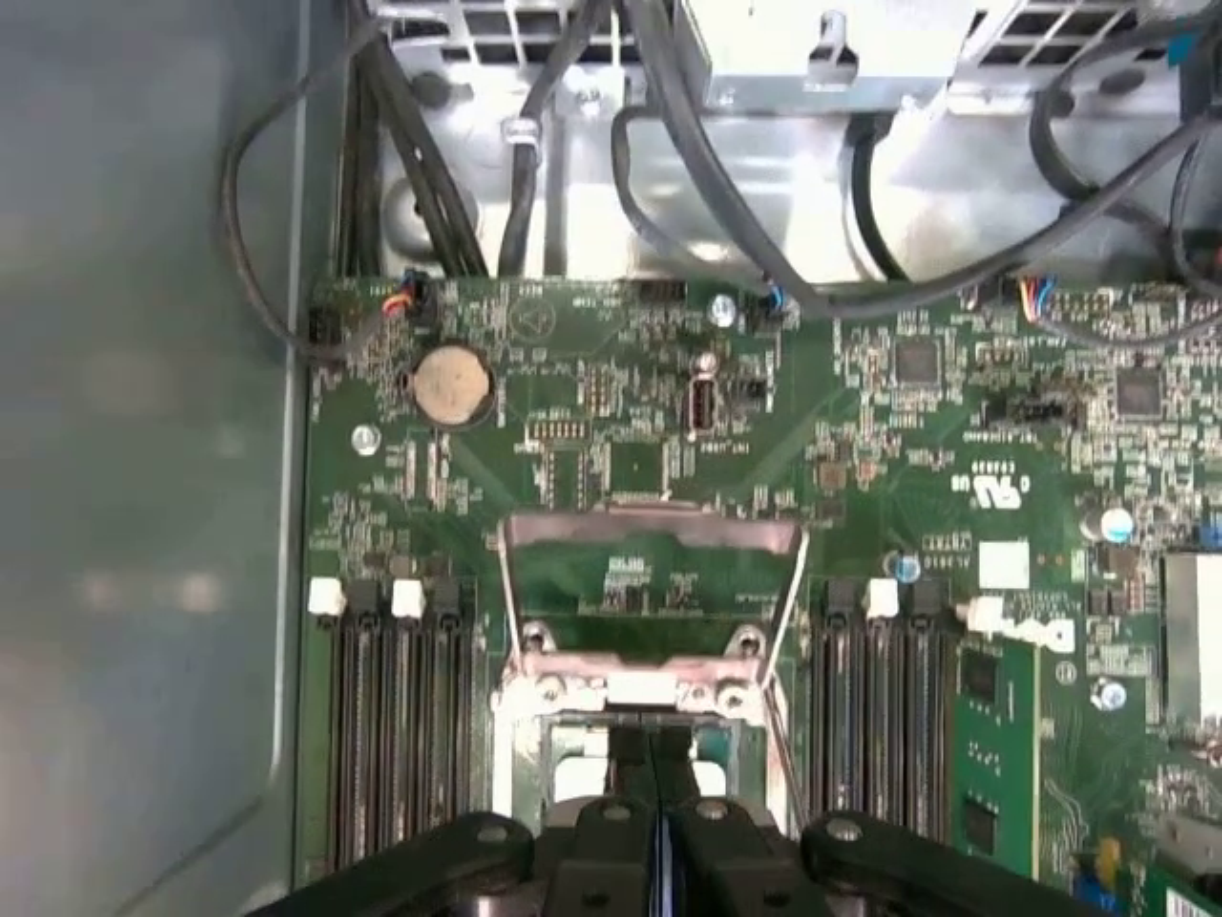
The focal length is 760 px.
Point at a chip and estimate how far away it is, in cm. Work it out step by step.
Pixel: (1138, 386)
Opposite edges: (1138, 369), (1138, 417)
Size in the image = 417 - 369 = 48 px
Actual size ~ 1.3 cm
Distance = focal length * actual size / size in the image = 760 * 1.3 / 48 = 20.6 cm
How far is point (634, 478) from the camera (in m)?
0.200
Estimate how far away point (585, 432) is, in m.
0.201
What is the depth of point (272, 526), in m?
0.190
